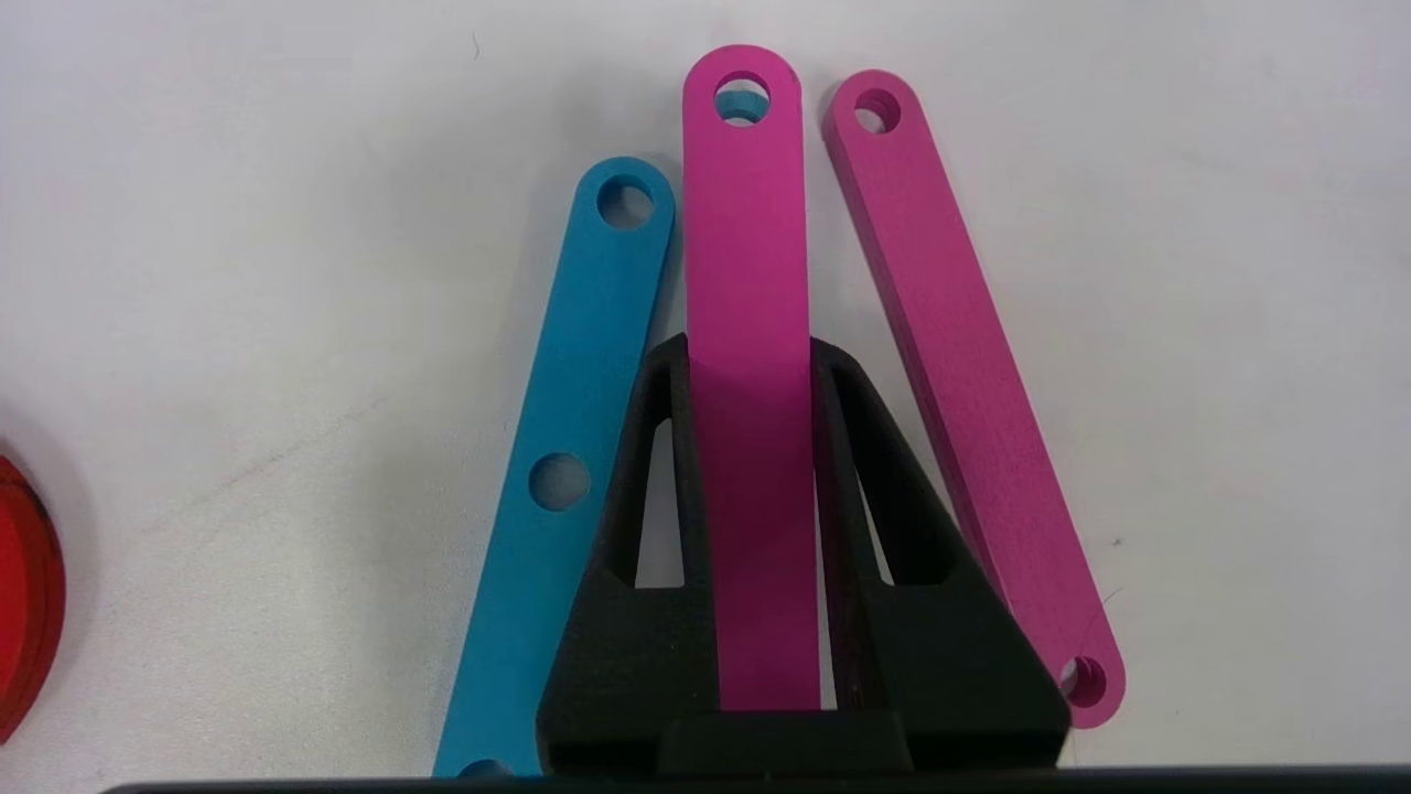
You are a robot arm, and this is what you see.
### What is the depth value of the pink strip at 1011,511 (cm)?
13.1 centimetres

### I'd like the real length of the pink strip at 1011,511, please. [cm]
13.0 centimetres

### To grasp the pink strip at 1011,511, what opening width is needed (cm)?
1.9 centimetres

